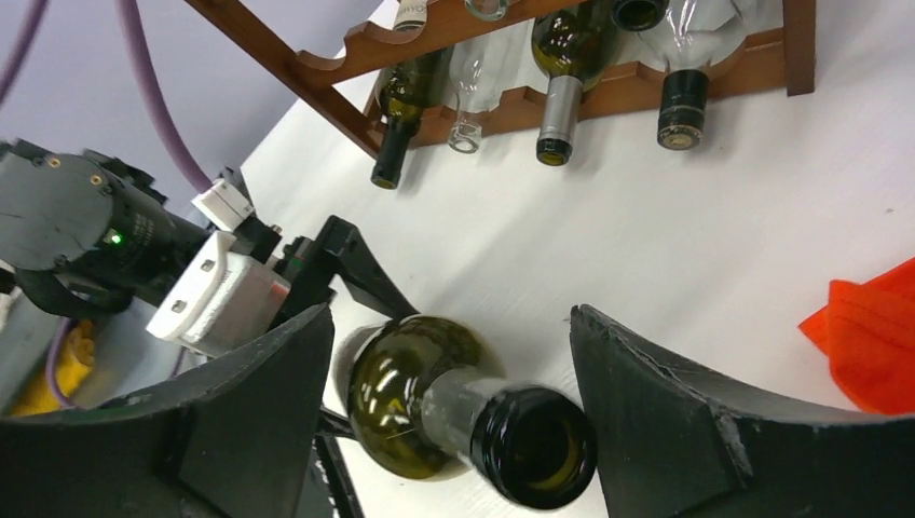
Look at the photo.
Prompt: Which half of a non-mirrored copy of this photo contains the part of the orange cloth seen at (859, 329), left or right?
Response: Right

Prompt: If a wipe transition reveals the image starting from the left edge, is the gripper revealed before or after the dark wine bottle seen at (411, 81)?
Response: After

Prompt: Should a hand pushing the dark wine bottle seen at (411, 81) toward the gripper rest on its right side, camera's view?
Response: No

